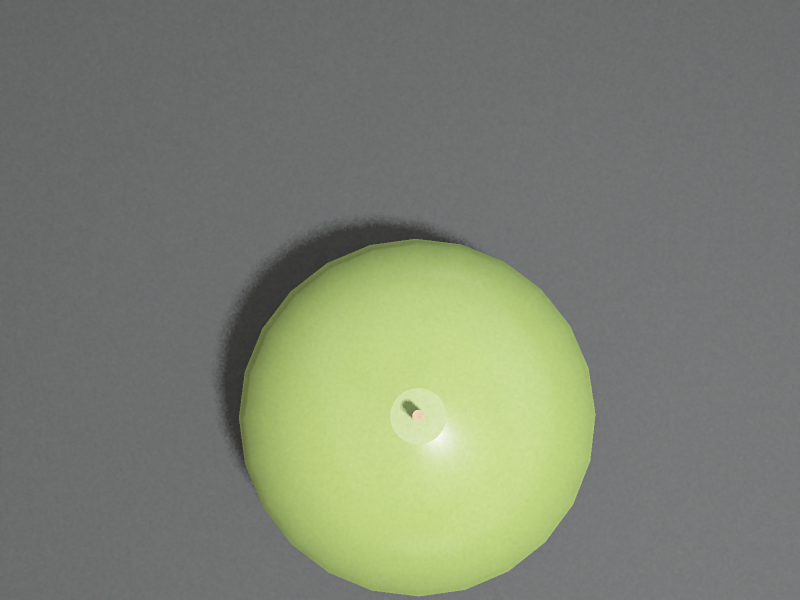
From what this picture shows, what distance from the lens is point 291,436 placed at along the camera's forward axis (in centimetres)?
32.6

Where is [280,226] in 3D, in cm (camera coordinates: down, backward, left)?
(-1.8, -39.5, 3.0)

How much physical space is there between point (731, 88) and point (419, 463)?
0.462ft

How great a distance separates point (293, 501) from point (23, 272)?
10.8 cm

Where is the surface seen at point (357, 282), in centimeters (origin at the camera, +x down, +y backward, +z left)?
(-0.4, -33.3, 0.9)

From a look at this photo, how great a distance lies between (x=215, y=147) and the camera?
39.6 centimetres

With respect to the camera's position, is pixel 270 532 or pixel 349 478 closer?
pixel 349 478

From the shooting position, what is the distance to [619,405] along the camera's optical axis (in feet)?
1.284

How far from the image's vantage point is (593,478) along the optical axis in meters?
0.390

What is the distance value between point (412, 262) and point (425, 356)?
0.079ft

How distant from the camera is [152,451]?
0.391 meters

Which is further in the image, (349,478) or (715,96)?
(715,96)

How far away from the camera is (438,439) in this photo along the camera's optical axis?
318 mm

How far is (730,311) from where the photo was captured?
1.289 ft

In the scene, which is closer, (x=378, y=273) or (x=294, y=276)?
(x=378, y=273)

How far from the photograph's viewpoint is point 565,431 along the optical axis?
0.331 meters

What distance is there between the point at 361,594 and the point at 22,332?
4.18 inches

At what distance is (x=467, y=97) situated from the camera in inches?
15.63

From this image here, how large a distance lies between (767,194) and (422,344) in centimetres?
11.9

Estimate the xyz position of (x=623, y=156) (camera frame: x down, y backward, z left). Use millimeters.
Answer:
(-36, -396, -56)
